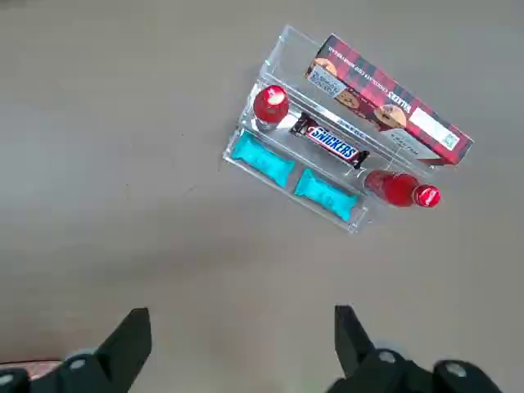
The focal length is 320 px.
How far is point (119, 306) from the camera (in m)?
0.684
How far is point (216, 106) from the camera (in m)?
0.631
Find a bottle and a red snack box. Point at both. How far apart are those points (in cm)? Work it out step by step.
Bottle: pixel (401, 190), depth ≈ 44.8 cm
Red snack box: pixel (359, 85), depth ≈ 40.2 cm
Gap across the image ≈ 15.2 cm
Depth gap = 44.8 − 40.2 = 4.6 cm
Distance = √(gap across the image² + depth gap²) = √(15.2² + 4.6²) = 15.9 cm
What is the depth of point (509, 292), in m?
0.696
